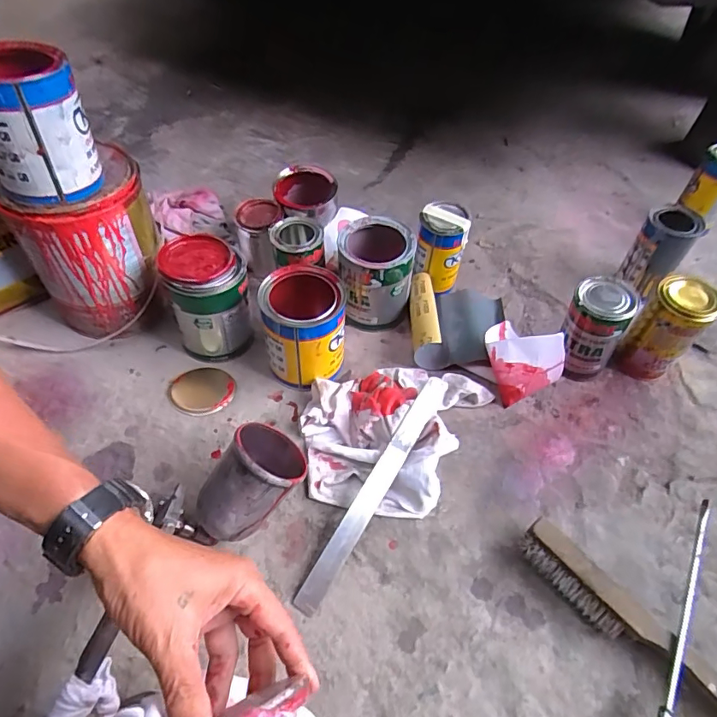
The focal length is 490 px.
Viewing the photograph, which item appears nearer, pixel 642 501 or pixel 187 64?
pixel 642 501

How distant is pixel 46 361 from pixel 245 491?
1.251 ft

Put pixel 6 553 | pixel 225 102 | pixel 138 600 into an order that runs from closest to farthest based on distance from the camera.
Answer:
1. pixel 138 600
2. pixel 6 553
3. pixel 225 102

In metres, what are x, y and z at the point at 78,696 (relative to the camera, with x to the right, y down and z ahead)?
(-0.223, 0.270, 0.384)

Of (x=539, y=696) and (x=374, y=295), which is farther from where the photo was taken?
(x=374, y=295)

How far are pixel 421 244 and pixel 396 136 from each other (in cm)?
43.4

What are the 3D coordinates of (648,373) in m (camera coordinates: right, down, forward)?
(0.385, 0.020, 0.654)

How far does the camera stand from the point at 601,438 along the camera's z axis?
0.624m

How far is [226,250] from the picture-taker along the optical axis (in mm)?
614

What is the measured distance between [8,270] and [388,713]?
68.8 centimetres

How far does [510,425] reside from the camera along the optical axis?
0.628m

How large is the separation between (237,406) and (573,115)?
3.309 feet

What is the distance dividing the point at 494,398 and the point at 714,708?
0.363 metres

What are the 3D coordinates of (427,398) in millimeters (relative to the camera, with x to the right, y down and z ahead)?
(78, 45, 557)

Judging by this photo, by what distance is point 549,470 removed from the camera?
0.590 m

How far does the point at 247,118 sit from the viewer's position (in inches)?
38.54

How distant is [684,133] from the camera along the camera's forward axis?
107.2 cm

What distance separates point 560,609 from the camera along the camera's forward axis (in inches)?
19.68

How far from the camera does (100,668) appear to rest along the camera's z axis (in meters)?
0.411

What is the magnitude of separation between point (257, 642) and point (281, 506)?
0.685 ft

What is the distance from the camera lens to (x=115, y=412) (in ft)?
1.978

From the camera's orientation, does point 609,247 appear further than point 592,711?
Yes

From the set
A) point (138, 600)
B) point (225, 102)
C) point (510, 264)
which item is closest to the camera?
point (138, 600)
